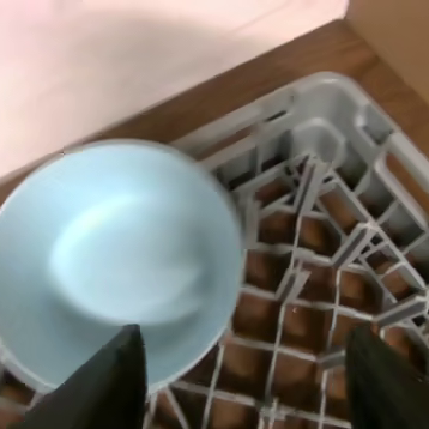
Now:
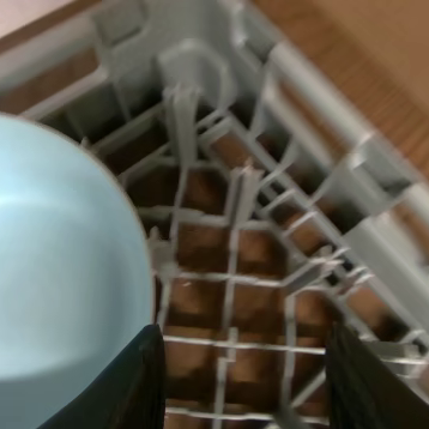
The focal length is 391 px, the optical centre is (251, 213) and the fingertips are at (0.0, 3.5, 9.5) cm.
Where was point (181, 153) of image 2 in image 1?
[300, 204]
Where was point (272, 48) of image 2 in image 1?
[390, 134]
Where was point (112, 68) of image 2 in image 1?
[261, 137]
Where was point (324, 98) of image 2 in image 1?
out of view
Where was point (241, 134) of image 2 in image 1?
[347, 193]
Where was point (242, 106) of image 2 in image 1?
[348, 170]
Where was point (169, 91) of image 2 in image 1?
[295, 154]
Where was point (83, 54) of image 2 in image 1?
[249, 127]
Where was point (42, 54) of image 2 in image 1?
[230, 127]
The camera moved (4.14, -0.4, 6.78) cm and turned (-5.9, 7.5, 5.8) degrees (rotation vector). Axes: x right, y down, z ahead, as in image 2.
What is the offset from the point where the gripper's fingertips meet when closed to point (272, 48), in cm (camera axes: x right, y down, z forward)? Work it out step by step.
Match in image 1: (390, 134)
Lens distortion: small
Without the rotation = (390, 134) rotated by (5.9, -7.5, -5.8) degrees = (327, 84)
Disparity in x = 327 - 272 = 55 px
Pixels from centre = 327 - 251 = 76 px
Depth = (focal length · move right - pixels from centre · move ahead) / disparity = (391 · 4.14 - 76 · 6.78) / 55 = (1618.74 - 515.28) / 55 = 1103.46 / 55 = 20.1 cm
Right of the camera = (x - centre x) · depth / focal length = (272 - 251) · 20.1 / 391 = 1.1 cm
Down from the camera = (y - centre y) · depth / focal length = (48 - 213) · 20.1 / 391 = -8.5 cm
Offset = (right, down, depth) - fingertips = (1.1, -8.5, 20.1) - (0.0, 3.5, 9.5) = (1.1, -12.0, 10.6) cm
Would closing now pinch that exact spot? no
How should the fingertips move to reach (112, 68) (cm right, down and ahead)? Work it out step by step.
Match in image 1: (261, 137)
Lens distortion: small
Without the rotation = (261, 137) rotated by (5.9, -7.5, -5.8) degrees = (199, 96)
Disparity in x = 199 - 112 = 87 px
Pixels from centre = 199 - 251 = -52 px
Depth = (focal length · move right - pixels from centre · move ahead) / disparity = (391 · 4.14 - (-52) · 6.78) / 87 = (1618.74 - (-352.56)) / 87 = 1971.3 / 87 = 22.7 cm
Right of the camera = (x - centre x) · depth / focal length = (112 - 251) · 22.7 / 391 = -8.1 cm
Down from the camera = (y - centre y) · depth / focal length = (68 - 213) · 22.7 / 391 = -8.4 cm
Offset = (right, down, depth) - fingertips = (-8.1, -8.4, 22.7) - (0.0, 3.5, 9.5) = (-8.1, -11.9, 13.2) cm
Would closing now pinch that exact spot? no
